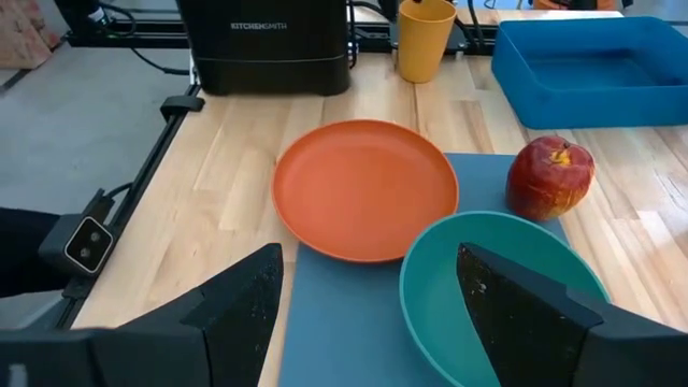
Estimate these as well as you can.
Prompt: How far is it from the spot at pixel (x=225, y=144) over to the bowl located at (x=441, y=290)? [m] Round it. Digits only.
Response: 0.32

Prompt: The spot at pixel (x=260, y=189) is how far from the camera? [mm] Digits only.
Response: 413

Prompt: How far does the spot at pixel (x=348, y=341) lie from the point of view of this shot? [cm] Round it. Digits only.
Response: 30

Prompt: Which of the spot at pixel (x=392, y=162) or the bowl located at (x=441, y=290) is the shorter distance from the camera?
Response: bowl located at (x=441, y=290)

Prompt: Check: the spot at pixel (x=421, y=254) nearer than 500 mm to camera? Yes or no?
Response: yes

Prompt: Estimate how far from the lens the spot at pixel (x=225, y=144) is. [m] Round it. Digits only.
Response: 0.46

